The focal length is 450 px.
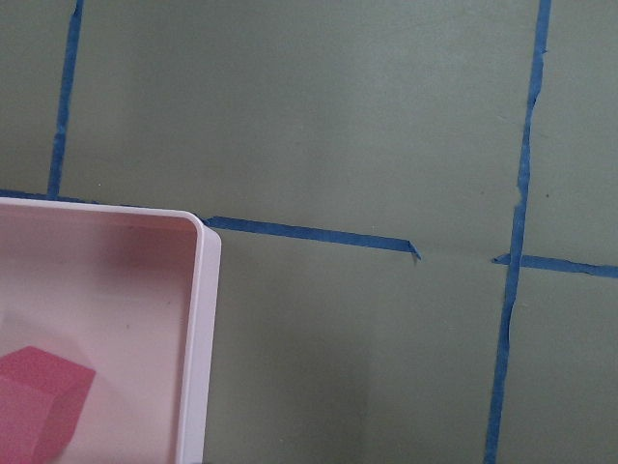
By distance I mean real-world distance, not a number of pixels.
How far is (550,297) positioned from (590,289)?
3.5 cm

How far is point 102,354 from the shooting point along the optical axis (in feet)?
1.240

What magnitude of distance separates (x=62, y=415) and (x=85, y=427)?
44 millimetres

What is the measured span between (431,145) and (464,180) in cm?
4.2

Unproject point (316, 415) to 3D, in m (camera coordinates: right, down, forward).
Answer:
(0.005, 0.156, 0.378)

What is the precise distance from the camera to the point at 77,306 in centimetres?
37.9

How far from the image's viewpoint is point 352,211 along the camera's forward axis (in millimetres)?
383

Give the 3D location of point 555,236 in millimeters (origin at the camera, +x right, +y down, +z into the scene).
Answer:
(210, 5, 382)

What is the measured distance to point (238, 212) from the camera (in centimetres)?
38.4

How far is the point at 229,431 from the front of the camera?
378 millimetres

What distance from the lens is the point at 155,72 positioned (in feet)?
1.273

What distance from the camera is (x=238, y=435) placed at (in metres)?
0.378

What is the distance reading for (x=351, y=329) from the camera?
0.381 m

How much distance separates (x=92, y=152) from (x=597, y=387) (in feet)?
1.564

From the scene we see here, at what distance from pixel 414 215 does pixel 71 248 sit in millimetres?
294

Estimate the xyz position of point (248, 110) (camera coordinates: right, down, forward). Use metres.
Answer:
(-0.053, -0.104, 0.387)

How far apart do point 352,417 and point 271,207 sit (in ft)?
0.627

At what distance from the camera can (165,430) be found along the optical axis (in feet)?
1.233
